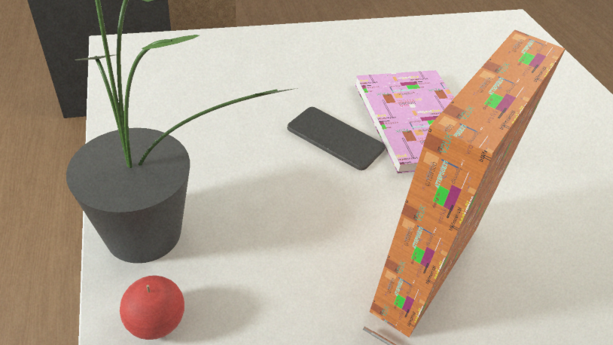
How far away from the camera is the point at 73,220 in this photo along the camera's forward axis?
1497 millimetres

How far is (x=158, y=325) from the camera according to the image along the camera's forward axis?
52.1cm

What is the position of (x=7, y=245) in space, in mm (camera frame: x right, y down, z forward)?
(-799, 194, 1421)

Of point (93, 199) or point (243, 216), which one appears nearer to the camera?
point (93, 199)

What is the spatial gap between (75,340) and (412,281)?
1.019m

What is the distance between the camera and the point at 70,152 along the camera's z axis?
5.515 feet

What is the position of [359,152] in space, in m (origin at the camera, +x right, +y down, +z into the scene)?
(0.077, -0.029, 0.771)

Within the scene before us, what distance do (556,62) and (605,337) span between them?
1.068 ft

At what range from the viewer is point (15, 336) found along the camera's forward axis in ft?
4.093

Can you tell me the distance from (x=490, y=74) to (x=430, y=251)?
164mm

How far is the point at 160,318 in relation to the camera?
0.520 m

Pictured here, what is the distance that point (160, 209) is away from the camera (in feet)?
1.793

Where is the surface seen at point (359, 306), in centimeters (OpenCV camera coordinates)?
(6.0, 15.1, 60.3)

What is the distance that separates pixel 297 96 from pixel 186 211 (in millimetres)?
290

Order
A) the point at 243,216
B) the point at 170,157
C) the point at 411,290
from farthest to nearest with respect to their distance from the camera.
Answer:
the point at 243,216, the point at 170,157, the point at 411,290

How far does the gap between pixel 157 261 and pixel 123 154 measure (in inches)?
5.21

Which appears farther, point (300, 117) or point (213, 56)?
point (213, 56)

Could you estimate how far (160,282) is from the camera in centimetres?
53.9

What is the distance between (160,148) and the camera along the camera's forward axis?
591 millimetres

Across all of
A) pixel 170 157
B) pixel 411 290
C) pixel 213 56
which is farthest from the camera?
pixel 213 56

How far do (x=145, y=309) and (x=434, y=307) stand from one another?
12.51 inches

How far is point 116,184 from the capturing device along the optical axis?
1.798 ft

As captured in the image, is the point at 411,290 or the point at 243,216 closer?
the point at 411,290
